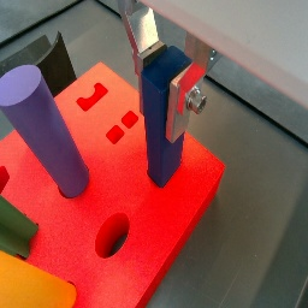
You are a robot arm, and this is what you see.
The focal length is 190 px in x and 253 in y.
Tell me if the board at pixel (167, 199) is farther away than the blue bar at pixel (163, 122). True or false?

true

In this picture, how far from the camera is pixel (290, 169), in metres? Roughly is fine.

I'd estimate 0.25 metres.

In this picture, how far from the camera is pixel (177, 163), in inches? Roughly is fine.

Around 8 inches.

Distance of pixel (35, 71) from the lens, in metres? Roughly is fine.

I'd estimate 0.13 metres.

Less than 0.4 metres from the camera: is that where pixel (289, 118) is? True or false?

true

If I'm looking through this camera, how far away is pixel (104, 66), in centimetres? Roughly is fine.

29 centimetres or so.

